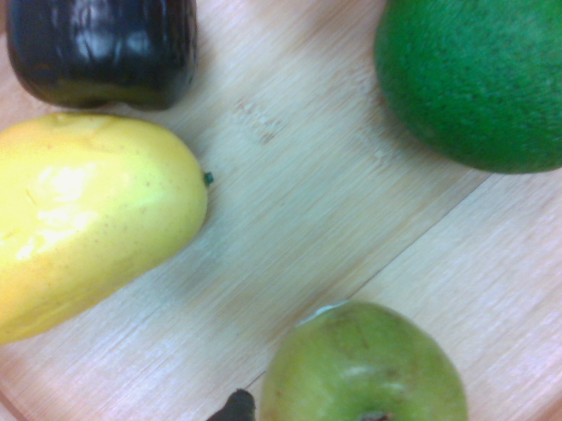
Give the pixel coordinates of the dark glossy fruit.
(100, 41)
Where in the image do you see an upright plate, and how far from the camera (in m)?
This image doesn't seem to have an upright plate in it.
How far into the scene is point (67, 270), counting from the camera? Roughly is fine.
I'd estimate 0.17 meters.
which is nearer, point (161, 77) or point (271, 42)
Looks like point (161, 77).
